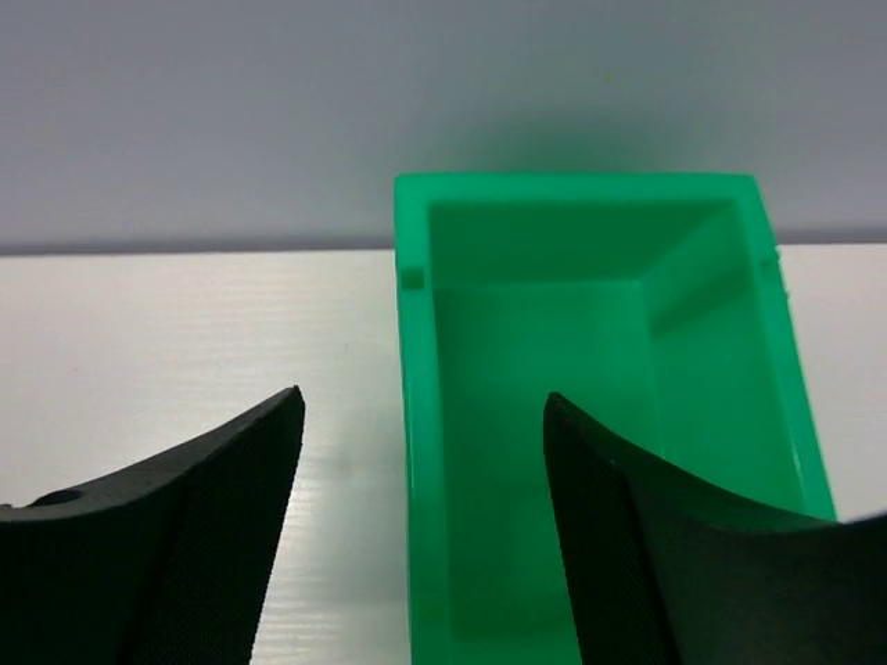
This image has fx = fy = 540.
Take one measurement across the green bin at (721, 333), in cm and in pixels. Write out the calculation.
Actual span ~ 12.0 cm
Edge pixels: (404, 423), (809, 406)
Span in the image = sqrt((809 - 404)**2 + (423 - 406)**2) = 405 px
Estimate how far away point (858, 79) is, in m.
0.164
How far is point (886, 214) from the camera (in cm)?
25.1
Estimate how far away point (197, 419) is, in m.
0.223
